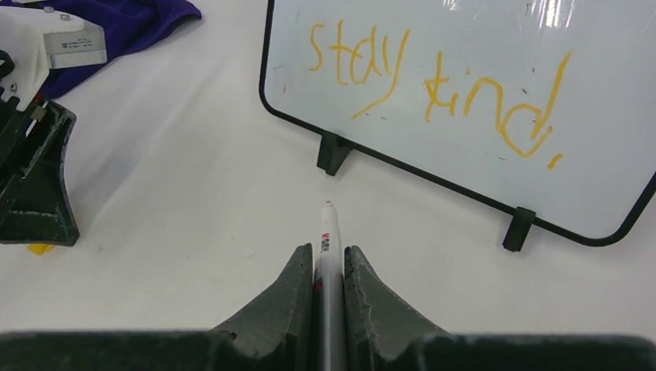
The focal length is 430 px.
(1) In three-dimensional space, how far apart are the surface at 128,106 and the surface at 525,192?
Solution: Somewhere around 37.4 cm.
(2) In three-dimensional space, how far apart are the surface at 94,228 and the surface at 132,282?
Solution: Somewhere around 6.8 cm.
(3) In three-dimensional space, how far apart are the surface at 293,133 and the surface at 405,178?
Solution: Somewhere around 11.1 cm.
